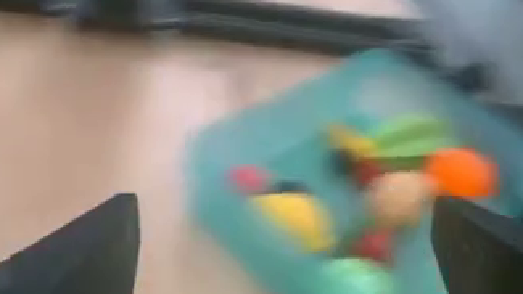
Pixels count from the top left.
Seen from the camera, the teal tupperware lies at a depth of 52.1 cm.
Relative to the jaws, the side-to-side position of the teal tupperware is 13.8 cm to the right.
